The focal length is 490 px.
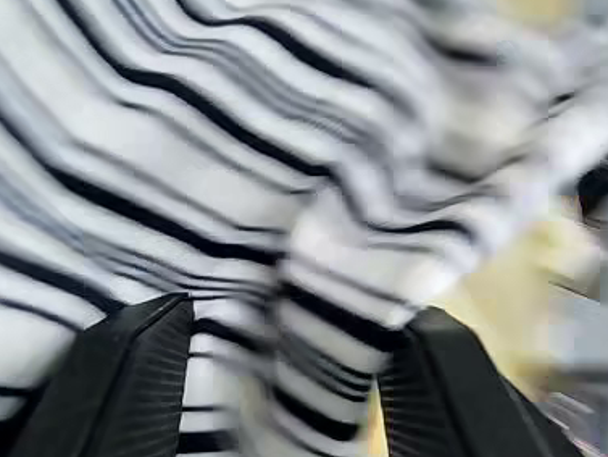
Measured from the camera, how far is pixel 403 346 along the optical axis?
7.8 cm

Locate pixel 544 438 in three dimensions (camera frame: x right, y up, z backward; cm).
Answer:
(3.0, -2.6, -5.9)

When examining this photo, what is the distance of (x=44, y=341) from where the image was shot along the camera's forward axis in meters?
0.075

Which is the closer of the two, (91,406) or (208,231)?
(91,406)

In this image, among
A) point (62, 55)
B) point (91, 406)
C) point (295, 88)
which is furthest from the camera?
point (295, 88)

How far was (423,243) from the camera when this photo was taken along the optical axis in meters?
0.103

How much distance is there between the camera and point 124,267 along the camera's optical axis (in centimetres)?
9.2

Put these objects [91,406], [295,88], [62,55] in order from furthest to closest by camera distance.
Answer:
[295,88] → [62,55] → [91,406]

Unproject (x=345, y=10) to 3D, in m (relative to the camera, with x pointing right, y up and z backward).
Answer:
(0.010, 0.053, -0.127)

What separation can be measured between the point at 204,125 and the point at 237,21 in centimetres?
2.6

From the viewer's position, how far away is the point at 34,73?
79 millimetres

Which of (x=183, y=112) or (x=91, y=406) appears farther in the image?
(x=183, y=112)

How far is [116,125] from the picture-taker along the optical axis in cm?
9.2

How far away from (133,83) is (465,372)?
0.256ft

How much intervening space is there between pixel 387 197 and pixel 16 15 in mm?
76

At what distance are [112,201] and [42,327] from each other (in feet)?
0.085

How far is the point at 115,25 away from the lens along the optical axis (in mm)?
93

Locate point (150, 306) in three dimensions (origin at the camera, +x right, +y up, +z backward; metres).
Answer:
(-0.029, -0.014, -0.089)

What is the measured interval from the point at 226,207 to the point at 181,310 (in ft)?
0.080

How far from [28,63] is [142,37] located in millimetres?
26

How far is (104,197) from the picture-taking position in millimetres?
89

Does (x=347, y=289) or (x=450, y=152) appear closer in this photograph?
(x=347, y=289)

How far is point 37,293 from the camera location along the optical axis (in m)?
0.075
